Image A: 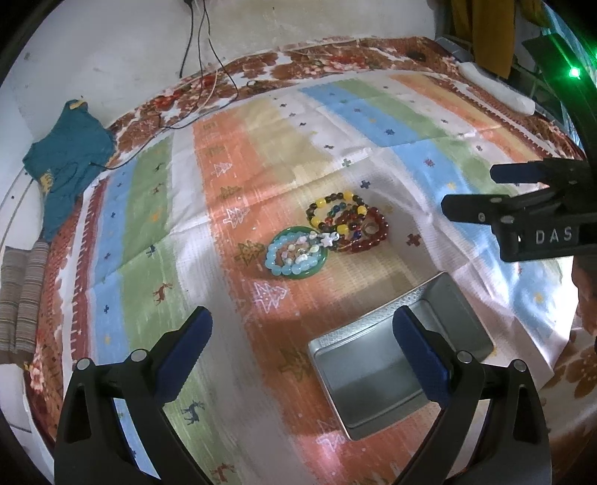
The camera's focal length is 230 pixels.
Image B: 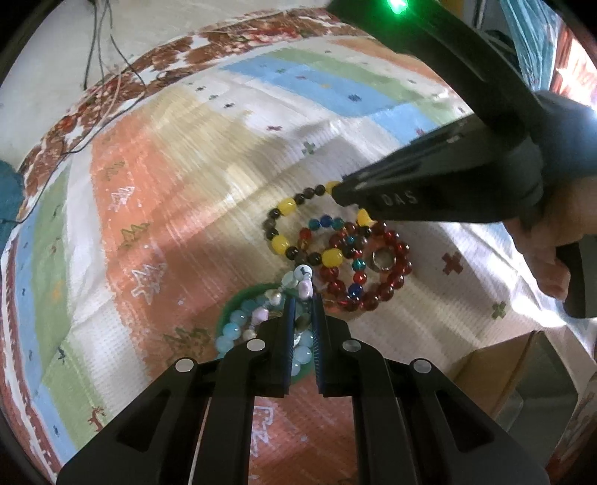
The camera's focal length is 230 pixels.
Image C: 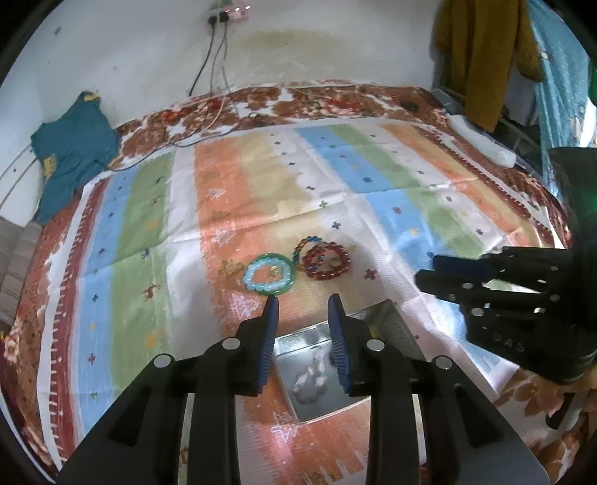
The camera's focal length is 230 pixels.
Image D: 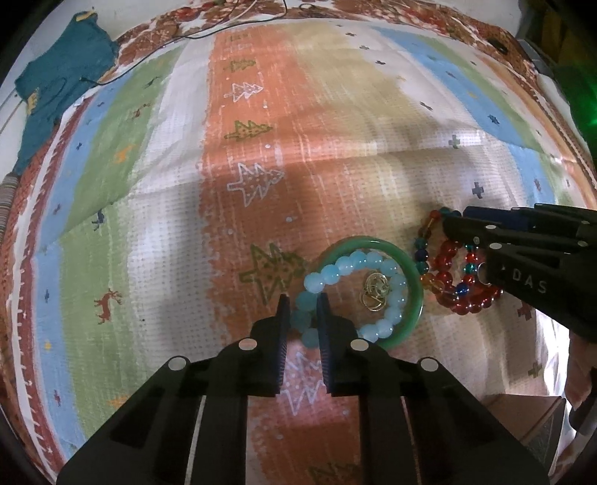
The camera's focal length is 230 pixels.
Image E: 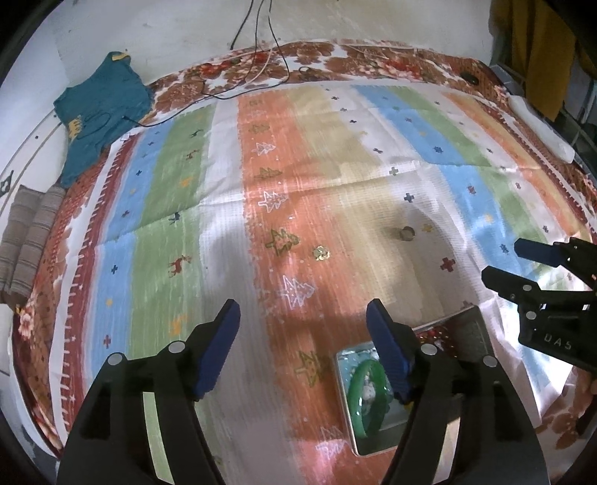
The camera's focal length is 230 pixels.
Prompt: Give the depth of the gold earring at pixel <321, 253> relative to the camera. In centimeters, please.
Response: 26.8 centimetres

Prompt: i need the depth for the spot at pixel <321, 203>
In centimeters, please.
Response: 30.6 centimetres

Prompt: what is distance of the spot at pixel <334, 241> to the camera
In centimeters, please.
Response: 27.7 centimetres

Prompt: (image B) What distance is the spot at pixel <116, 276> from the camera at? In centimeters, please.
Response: 15.6 centimetres

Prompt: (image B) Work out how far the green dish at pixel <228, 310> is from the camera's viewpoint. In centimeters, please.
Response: 14.6 centimetres

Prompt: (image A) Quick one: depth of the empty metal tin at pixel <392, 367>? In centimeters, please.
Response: 19.6 centimetres

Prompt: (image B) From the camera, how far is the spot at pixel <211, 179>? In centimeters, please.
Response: 20.4 centimetres

